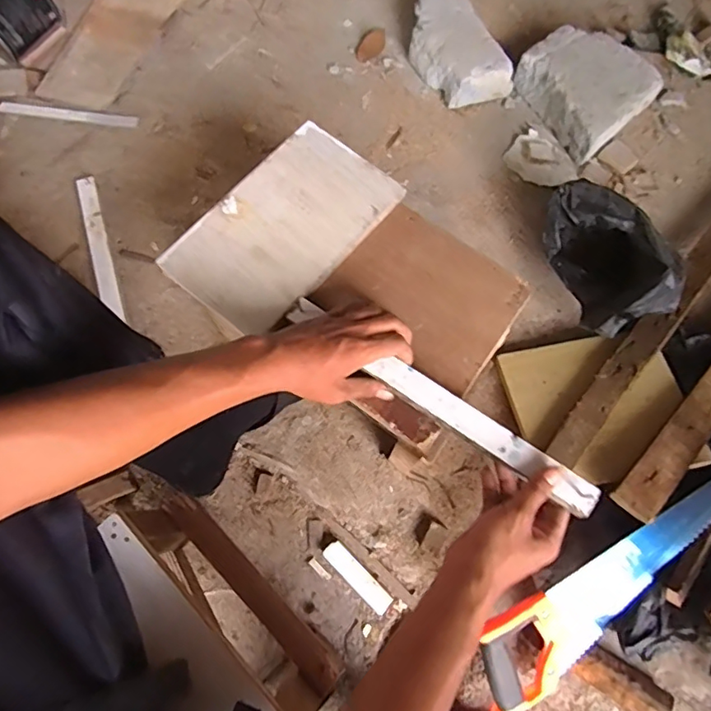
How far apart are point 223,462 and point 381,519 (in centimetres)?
22.6

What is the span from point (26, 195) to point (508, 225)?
782mm

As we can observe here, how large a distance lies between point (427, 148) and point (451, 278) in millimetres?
403

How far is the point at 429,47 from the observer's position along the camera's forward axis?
89.0 cm

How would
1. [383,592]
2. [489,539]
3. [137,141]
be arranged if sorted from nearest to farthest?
1. [489,539]
2. [383,592]
3. [137,141]

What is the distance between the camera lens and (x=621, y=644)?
0.62m

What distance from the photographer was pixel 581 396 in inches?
27.99

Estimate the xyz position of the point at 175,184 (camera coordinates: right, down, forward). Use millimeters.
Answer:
(-294, -279, 859)

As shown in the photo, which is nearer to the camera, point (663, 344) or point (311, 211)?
point (311, 211)

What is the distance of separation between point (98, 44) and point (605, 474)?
3.563 ft

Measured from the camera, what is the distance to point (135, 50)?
944 mm

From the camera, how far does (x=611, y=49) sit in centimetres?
87.4

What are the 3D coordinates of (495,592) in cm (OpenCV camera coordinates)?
(11.4, 19.2, 42.7)

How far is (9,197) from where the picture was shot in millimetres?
851

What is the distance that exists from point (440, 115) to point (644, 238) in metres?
0.41

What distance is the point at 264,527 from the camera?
0.75m

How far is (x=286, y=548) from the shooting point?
73.6 cm

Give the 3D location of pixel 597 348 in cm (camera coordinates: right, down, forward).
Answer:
(34.2, -1.0, 74.3)

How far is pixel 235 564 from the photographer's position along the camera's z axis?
0.64 metres

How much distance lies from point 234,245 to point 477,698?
641mm

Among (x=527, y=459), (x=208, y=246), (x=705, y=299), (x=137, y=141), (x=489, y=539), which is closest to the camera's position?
(x=489, y=539)

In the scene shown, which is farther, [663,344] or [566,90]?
[566,90]

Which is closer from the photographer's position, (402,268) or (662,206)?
(402,268)
